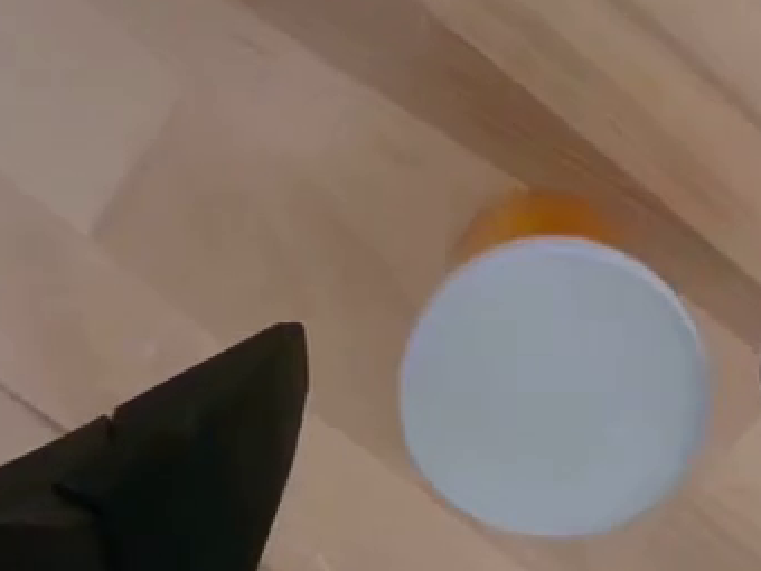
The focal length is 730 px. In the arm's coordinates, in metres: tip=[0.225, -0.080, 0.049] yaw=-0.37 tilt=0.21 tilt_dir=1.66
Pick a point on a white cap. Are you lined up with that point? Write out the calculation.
White cap: at (553, 366)
Where the gripper would land: (545, 348)
Offset right in the image ≈ 0.001 m
Offset up in the image ≈ -0.001 m
Image right, in the arm's axes = (cos(yaw), sin(yaw)) = (cos(-0.37), sin(-0.37)) = (0.932, -0.362)
Image up, in the arm's axes = (-sin(yaw), cos(yaw)) = (0.362, 0.932)
Move = offset right × image right + offset up × image up = 0.001 × (0.932, -0.362) + (-0.001) × (0.362, 0.932) = (0.001, -0.001) m
New position = tip + move = (0.225, -0.080) + (0.001, -0.001) = (0.226, -0.081) m
Length of the move = √(0.001² + (-0.001)²) = 0.001 m
Lined up (within 0.02 m)? 0.001 < 0.02, so yes
